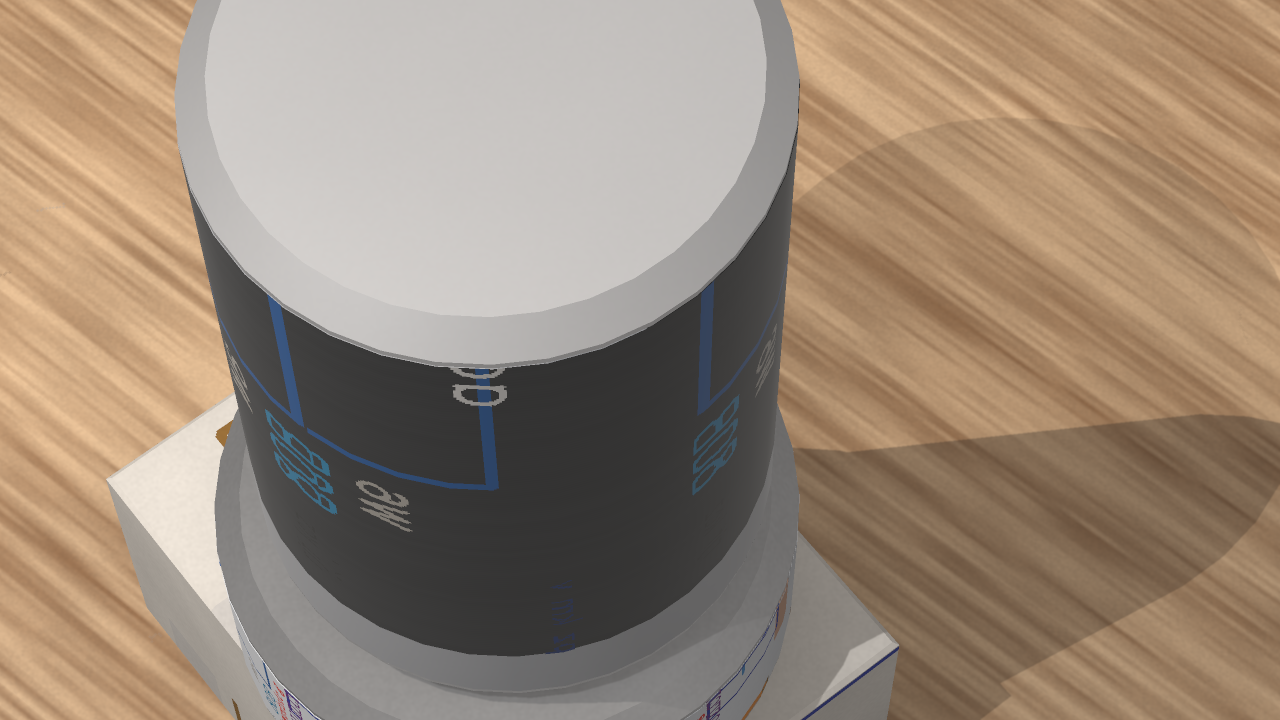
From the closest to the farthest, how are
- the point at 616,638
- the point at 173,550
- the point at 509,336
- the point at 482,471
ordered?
the point at 509,336, the point at 482,471, the point at 616,638, the point at 173,550

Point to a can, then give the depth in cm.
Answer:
(499, 310), 40.6 cm

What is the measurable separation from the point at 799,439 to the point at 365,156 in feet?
0.70

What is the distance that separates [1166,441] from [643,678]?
14.9 centimetres

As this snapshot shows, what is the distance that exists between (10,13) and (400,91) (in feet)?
0.84

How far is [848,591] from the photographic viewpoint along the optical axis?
548 millimetres

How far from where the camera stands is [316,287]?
40.9 cm

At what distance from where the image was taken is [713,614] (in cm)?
50.8

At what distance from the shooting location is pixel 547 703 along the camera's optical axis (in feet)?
1.65

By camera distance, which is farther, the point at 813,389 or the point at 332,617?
the point at 813,389

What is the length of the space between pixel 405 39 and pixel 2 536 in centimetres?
21.6

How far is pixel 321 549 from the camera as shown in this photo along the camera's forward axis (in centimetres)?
47.7

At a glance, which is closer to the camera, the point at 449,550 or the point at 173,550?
the point at 449,550

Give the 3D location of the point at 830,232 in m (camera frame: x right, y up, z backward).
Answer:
(0.034, 0.023, -0.637)

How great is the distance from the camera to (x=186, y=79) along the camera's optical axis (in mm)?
423

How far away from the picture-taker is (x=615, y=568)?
46.7 cm

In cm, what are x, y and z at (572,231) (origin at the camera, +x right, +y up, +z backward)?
(-0.8, 1.5, -41.1)

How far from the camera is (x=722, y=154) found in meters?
0.41
